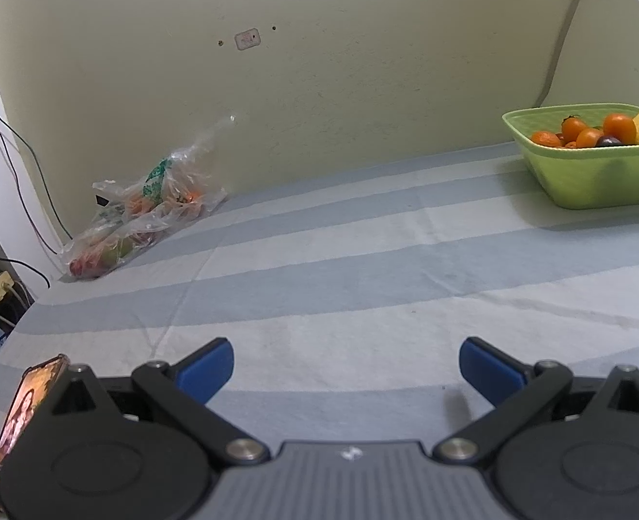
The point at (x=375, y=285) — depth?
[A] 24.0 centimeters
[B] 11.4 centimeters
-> [A]
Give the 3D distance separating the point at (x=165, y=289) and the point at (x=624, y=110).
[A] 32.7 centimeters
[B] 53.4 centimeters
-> [B]
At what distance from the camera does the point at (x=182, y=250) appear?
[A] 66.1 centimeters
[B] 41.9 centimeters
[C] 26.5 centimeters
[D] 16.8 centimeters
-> [B]
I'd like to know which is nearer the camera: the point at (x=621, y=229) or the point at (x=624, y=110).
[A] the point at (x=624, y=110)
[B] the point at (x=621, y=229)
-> [B]
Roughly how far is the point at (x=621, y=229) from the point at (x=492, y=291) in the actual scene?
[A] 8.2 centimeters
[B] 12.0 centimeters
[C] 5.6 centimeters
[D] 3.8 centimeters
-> [B]
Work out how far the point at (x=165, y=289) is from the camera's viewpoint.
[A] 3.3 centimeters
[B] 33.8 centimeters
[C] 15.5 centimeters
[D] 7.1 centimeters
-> [B]
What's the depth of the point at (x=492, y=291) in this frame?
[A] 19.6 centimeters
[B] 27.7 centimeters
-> [A]
